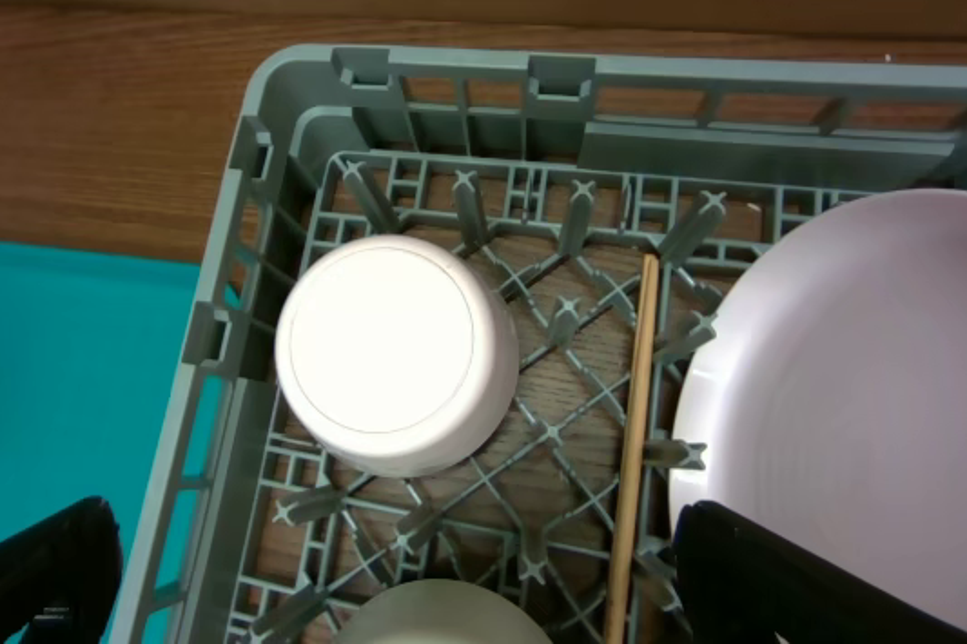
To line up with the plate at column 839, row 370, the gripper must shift right.
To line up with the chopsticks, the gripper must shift right.
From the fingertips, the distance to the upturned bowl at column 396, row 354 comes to 159 mm.
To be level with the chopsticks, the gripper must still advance 161 mm.
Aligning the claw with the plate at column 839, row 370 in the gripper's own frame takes 164 mm to the right and 38 mm down.
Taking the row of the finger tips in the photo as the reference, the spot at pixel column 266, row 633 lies below it.
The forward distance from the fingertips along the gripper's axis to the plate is 118 mm.
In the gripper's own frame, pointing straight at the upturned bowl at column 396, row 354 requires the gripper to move down.
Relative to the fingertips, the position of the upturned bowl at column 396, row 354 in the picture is higher.
